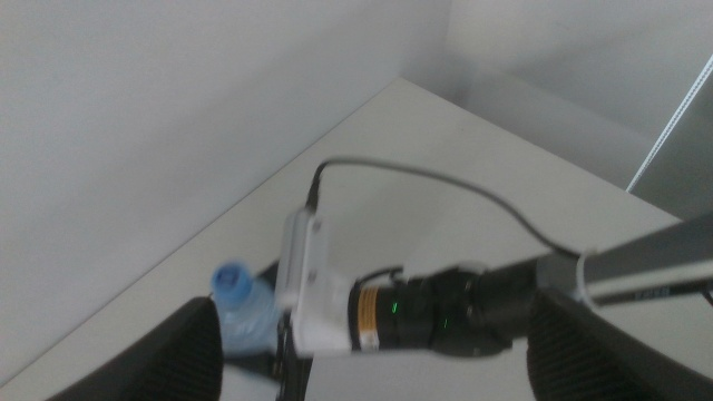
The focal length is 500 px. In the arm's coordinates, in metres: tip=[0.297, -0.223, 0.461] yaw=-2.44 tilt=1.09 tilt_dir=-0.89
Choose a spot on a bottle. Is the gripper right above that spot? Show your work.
Bottle: pixel (241, 301)
Going straight down, the gripper lands: below the picture
Offset right in the picture ≈ -0.098 m
Offset up in the picture ≈ 0.158 m
Picture right, in the arm's axes = (cos(yaw), sin(yaw)) = (cos(-2.44), sin(-2.44)) = (-0.764, -0.645)
Picture up, in the arm's axes = (-sin(yaw), cos(yaw)) = (0.645, -0.764)
Move = offset right × picture right + offset up × picture up = -0.098 × (-0.764, -0.645) + 0.158 × (0.645, -0.764) = (0.177, -0.058) m
Goal = tip + move = (0.297, -0.223) + (0.177, -0.058) = (0.474, -0.281) m
Distance to move = √(0.177² + (-0.058)²) = 0.186 m
Lined up (within 0.02 m)? 0.186 ≥ 0.02, so no
